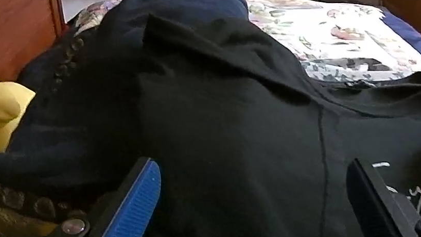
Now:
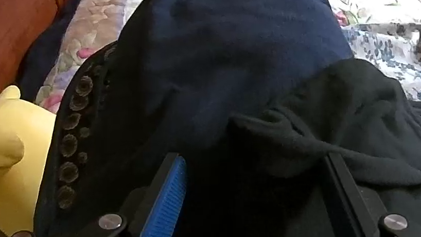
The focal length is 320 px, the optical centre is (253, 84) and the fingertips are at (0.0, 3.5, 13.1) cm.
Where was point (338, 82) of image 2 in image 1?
[221, 22]
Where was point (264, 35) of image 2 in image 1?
[185, 5]
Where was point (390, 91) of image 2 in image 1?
[266, 40]
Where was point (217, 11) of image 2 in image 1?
out of view
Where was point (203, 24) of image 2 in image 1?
[153, 2]
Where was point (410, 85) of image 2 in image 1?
[320, 74]
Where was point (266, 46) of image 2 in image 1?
[183, 8]
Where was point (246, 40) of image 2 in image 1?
[173, 6]
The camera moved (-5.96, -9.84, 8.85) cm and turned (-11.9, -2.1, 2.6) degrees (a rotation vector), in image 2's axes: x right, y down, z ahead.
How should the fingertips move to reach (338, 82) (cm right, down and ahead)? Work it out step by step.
Match in image 1: (221, 22)
Lens distortion: small
With the camera's turn undone = (221, 22) rotated by (11.9, 2.1, -2.6) degrees = (227, -49)
Shift in y = -49 − 82 = -131 px
Pixels from centre = -49 − 84 = -133 px
Depth = (focal length × move down − pixels from centre × move ahead) / shift = (320 × (-9.84) − (-133) × 8.85) / (-131) = (-3148.8 − (-1177.05)) / (-131) = -1971.75 / (-131) = 15.1 cm
Right of the camera = (x − centre x) × depth / focal length = (338 − 253) × 15.1 / 320 = 4.0 cm
Down from the camera = (y − centre y) × depth / focal length = (82 − 84) × 15.1 / 320 = -0.1 cm
From the fingertips = (right, down, depth) − fingertips = (4.0, -0.1, 15.1) − (0.0, 3.5, 13.1) = (4.0, -3.6, 2.0) cm
Would closing now pinch that exact spot? no
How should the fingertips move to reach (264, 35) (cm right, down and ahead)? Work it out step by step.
Match in image 1: (185, 5)
Lens distortion: small
With the camera's turn undone = (185, 5) rotated by (11.9, 2.1, -2.6) degrees = (187, -66)
Shift in y = -66 − 35 = -101 px
Pixels from centre = -66 − 84 = -150 px
Depth = (focal length × move down − pixels from centre × move ahead) / shift = (320 × (-9.84) − (-150) × 8.85) / (-101) = (-3148.8 − (-1327.5)) / (-101) = -1821.3 / (-101) = 18.0 cm
Right of the camera = (x − centre x) × depth / focal length = (264 − 253) × 18.0 / 320 = 0.6 cm
Down from the camera = (y − centre y) × depth / focal length = (35 − 84) × 18.0 / 320 = -2.8 cm
From the fingertips = (right, down, depth) − fingertips = (0.6, -2.8, 18.0) − (0.0, 3.5, 13.1) = (0.6, -6.3, 4.9) cm
Would closing now pinch that exact spot? no
